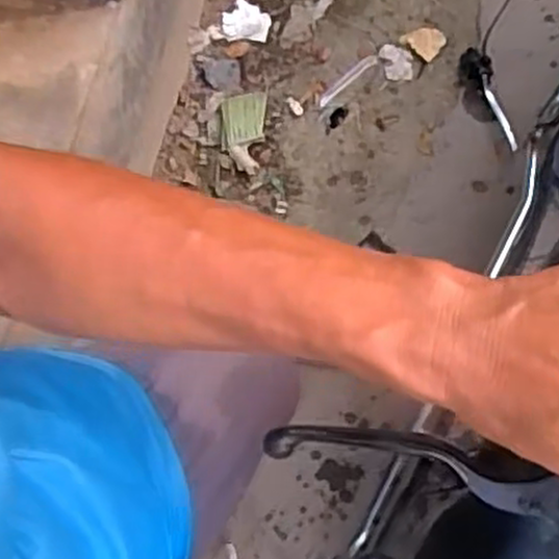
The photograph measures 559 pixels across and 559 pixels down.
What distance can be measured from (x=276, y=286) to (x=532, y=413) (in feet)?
0.41

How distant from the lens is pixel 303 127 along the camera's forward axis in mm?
1552

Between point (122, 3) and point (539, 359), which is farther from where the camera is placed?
point (122, 3)

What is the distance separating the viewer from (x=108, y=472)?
544 mm

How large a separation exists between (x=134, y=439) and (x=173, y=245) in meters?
0.25

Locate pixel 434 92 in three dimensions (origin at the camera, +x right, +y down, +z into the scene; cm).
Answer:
(30.6, -37.1, 154.4)

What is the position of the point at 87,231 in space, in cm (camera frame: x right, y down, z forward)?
(-8.6, -2.3, 38.2)

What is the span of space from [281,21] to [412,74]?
0.29 meters

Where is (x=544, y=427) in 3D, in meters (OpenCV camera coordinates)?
(0.109, 0.061, 0.325)

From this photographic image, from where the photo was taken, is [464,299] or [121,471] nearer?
[464,299]

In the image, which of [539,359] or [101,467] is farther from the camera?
[101,467]

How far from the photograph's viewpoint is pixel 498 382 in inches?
13.17

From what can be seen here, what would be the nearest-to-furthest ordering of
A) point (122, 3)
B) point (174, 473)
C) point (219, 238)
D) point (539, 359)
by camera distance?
point (539, 359) < point (219, 238) < point (174, 473) < point (122, 3)

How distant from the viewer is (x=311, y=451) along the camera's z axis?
4.568ft

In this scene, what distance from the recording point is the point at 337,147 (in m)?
1.54

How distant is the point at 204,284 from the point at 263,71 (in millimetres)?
1272

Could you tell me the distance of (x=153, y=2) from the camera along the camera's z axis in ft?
4.04

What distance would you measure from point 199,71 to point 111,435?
1.13 metres

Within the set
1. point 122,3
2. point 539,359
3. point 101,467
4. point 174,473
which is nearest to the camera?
point 539,359

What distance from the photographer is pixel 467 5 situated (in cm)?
155.6

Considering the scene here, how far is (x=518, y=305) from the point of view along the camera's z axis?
0.34 meters

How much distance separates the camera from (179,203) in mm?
385

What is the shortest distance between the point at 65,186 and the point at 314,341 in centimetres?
13.4
